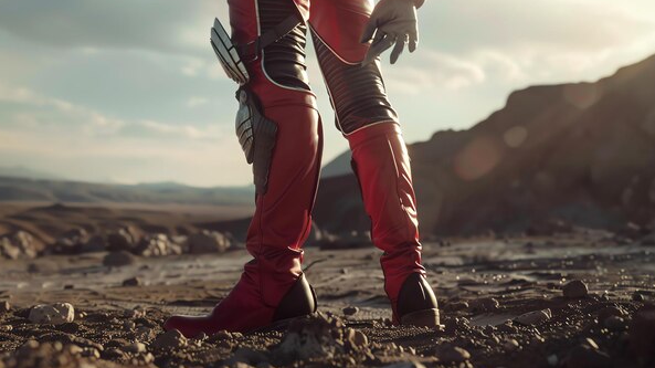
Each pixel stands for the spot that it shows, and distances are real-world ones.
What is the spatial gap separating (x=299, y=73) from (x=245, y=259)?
5.38 meters

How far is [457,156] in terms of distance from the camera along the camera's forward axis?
526 inches

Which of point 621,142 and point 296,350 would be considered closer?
point 296,350

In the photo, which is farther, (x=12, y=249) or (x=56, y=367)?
(x=12, y=249)

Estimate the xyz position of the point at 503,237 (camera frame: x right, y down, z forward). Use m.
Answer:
(2.31, 0.70, 8.30)

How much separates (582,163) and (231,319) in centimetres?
1054

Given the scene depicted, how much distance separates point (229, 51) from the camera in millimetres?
1832

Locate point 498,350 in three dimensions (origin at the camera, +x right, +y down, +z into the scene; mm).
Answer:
(328, 319, 1207)

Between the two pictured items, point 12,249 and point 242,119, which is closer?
point 242,119

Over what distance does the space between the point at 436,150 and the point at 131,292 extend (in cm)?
1096

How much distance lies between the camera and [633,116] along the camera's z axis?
11050mm

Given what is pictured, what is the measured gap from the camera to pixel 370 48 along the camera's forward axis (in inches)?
72.8

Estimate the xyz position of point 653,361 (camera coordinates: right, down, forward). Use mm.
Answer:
(532, 290, 1029)

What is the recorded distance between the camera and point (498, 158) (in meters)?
12.6

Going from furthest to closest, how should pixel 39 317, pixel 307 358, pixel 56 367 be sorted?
1. pixel 39 317
2. pixel 307 358
3. pixel 56 367

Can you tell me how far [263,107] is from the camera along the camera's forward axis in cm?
179

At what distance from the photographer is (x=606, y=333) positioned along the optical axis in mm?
1229

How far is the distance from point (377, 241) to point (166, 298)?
195cm

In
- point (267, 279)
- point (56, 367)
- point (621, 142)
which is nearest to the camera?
point (56, 367)

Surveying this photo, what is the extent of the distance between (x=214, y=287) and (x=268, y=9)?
8.57 ft

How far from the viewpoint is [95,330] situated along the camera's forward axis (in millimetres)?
1998

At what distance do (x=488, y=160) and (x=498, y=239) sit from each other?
5.16 m

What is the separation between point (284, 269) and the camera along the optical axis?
1780 millimetres
